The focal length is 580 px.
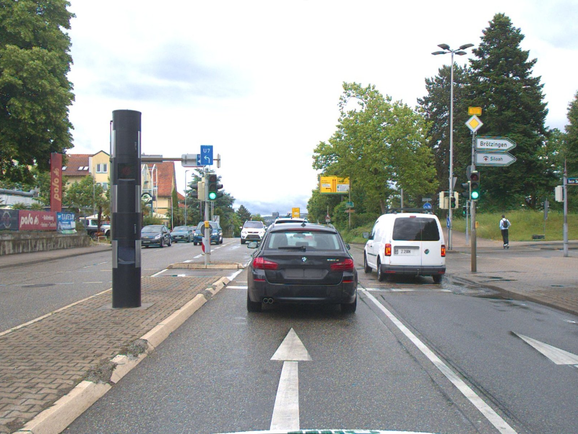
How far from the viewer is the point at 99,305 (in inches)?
379

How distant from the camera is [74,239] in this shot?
1404 inches

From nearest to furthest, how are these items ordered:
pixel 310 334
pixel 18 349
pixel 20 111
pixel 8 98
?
pixel 18 349 < pixel 310 334 < pixel 20 111 < pixel 8 98

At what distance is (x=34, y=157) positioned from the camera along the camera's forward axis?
41.0m

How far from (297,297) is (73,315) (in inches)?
131

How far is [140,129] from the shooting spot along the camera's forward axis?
9547 mm

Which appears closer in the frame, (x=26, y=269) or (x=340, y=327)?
(x=340, y=327)

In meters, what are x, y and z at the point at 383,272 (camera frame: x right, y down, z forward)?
(2.50, 1.40, 15.38)

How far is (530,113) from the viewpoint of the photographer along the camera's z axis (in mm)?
54645

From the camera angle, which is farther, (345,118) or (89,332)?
(345,118)

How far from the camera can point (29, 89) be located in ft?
116

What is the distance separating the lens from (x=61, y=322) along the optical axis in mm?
8152

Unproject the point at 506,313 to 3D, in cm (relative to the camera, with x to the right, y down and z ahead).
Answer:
(370, 157, 985)

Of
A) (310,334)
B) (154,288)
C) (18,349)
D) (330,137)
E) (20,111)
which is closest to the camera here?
(18,349)

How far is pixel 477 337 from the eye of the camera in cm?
784

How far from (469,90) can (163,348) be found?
5576 cm

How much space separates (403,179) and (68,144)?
28582 mm

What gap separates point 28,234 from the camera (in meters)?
29.3

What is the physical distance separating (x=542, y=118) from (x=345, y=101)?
1997 cm

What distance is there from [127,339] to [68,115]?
115 feet

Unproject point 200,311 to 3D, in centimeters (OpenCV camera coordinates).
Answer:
(-148, 150, 977)

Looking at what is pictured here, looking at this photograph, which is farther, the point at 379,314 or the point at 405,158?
the point at 405,158

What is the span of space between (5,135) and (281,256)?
32096 millimetres
